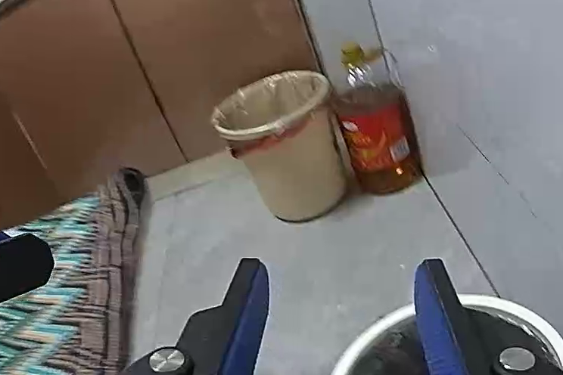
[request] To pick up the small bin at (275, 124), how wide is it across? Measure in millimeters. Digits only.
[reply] 214
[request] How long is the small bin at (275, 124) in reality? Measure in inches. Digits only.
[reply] 14.1
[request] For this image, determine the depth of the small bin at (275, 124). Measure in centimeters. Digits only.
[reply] 92.8
